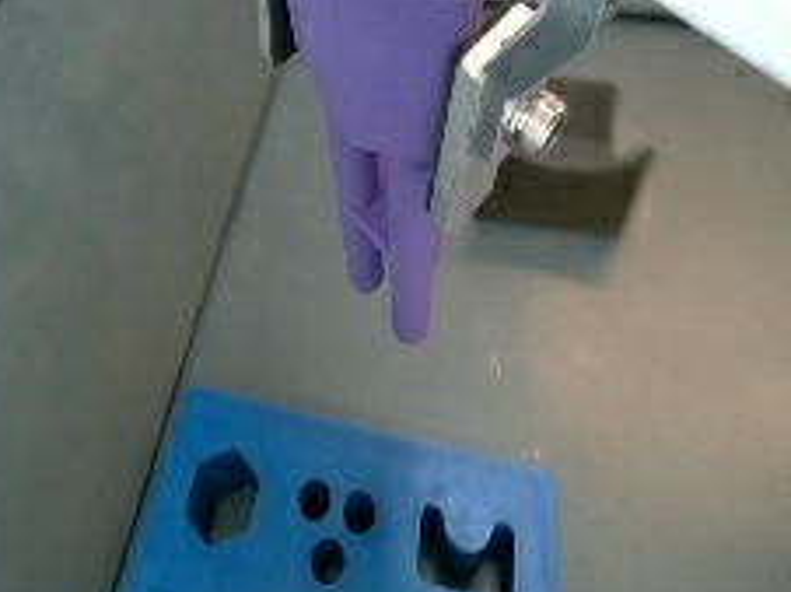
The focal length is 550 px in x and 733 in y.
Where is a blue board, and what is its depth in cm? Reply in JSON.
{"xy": [264, 527], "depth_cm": 31.1}
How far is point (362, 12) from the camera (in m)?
0.125
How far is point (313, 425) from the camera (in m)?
0.338
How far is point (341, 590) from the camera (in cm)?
29.2
